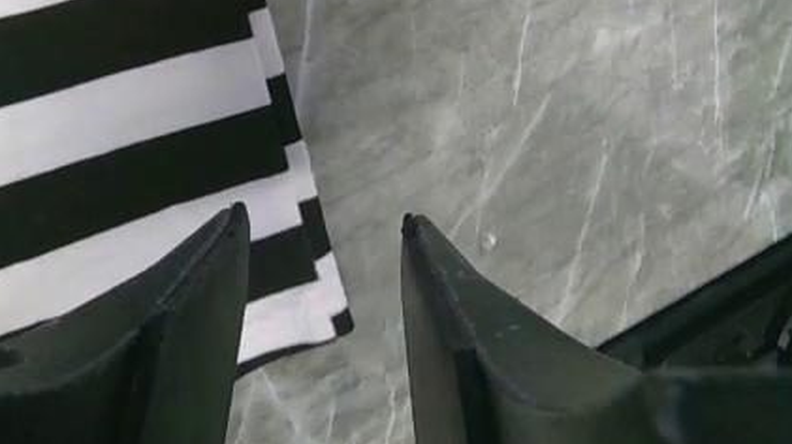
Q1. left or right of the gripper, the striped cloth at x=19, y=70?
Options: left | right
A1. left

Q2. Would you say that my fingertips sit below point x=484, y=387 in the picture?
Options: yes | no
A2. no

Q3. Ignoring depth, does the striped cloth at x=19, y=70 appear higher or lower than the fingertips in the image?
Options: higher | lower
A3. higher

